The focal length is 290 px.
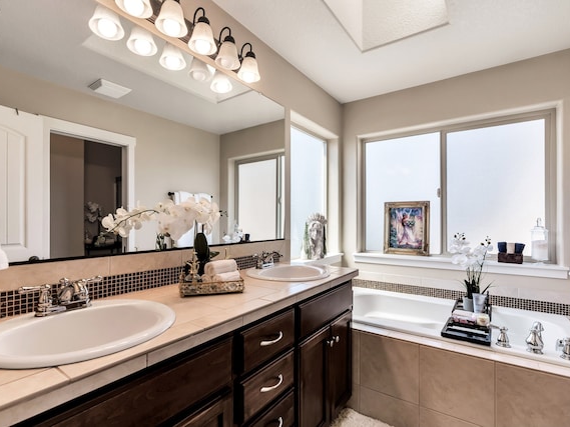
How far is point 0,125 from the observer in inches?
35.9

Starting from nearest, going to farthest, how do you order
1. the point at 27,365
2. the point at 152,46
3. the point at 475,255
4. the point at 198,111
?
the point at 27,365
the point at 152,46
the point at 198,111
the point at 475,255

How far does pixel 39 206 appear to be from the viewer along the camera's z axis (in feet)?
3.25

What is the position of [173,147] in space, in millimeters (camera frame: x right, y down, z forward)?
(-571, -338, 1468)

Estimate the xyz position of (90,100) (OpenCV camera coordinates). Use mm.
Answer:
(-785, -456, 1144)

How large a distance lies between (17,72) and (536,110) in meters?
3.24

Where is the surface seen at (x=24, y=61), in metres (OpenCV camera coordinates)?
(-0.90, -0.52, 0.97)

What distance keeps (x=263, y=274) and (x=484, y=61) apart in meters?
2.34

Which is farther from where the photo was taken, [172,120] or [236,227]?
[236,227]

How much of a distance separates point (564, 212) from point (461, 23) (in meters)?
1.51

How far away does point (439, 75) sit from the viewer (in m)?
2.52

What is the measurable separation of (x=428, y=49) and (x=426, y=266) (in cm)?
174

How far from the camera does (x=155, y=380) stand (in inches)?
28.5

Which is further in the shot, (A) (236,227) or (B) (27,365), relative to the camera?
(A) (236,227)

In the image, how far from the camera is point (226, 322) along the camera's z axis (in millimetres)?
907

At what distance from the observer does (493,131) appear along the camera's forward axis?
2.54 m

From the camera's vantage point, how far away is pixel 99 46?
3.86ft

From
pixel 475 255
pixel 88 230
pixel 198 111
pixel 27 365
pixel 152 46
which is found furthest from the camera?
pixel 475 255

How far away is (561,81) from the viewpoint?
85.7 inches

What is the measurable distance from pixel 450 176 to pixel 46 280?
116 inches

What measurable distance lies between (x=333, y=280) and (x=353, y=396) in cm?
92

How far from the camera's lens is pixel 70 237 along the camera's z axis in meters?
1.06

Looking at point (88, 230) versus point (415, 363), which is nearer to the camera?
point (88, 230)
